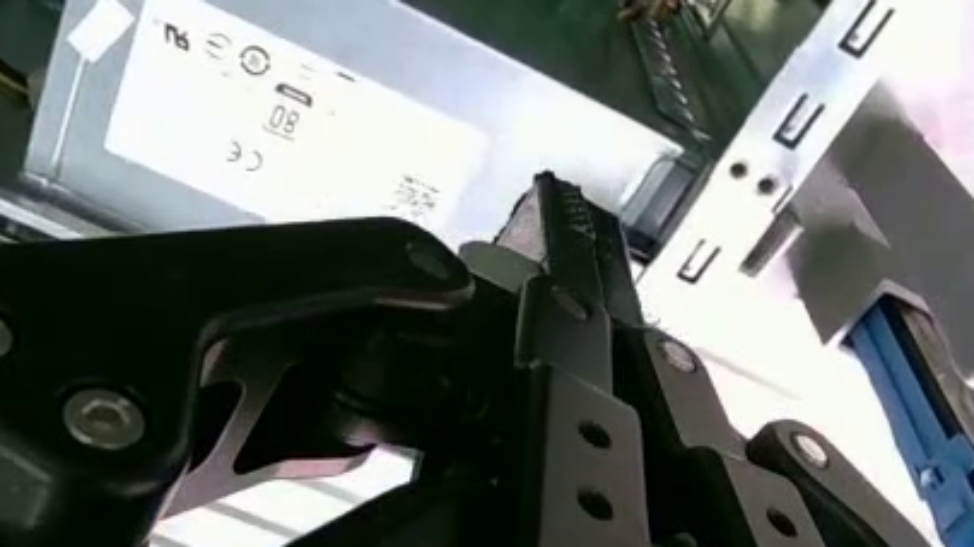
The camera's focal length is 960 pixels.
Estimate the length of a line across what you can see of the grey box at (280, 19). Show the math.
Real size ≈ 14.5 cm
Edge pixels: (65, 11), (629, 33)
Size in the image = sqrt((629 - 65)^2 + (33 - 11)^2) = 564 px
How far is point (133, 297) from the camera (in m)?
0.090
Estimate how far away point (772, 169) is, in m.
0.200
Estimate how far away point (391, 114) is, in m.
0.211
